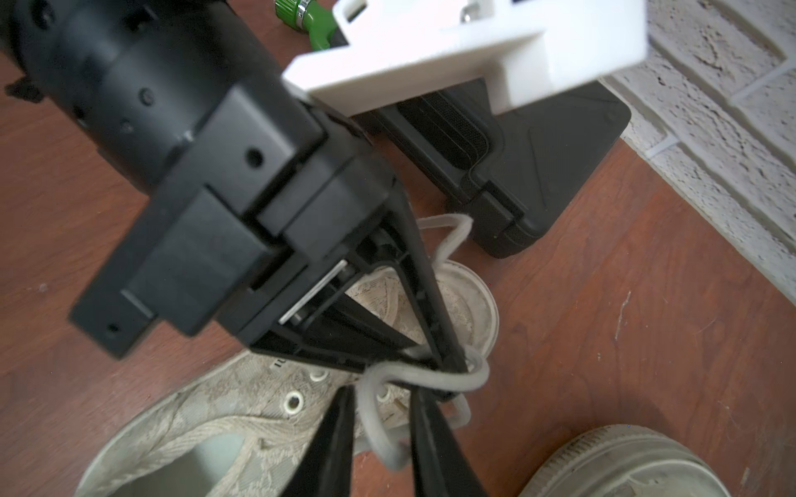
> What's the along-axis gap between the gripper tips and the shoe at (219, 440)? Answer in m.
I'd say 0.012 m.
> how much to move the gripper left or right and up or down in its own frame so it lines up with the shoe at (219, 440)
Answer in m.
It's 0.075 m left and 0.042 m down in the gripper's frame.
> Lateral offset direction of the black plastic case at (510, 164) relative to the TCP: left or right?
Pretty sure it's right.
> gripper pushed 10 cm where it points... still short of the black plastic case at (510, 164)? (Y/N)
Y.
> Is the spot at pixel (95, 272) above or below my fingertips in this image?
The spot at pixel (95, 272) appears above the fingertips in the image.
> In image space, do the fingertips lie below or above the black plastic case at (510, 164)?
In the shot, the fingertips are below the black plastic case at (510, 164).
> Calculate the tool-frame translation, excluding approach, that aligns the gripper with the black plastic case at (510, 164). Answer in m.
Go 0.091 m right and 0.045 m up.
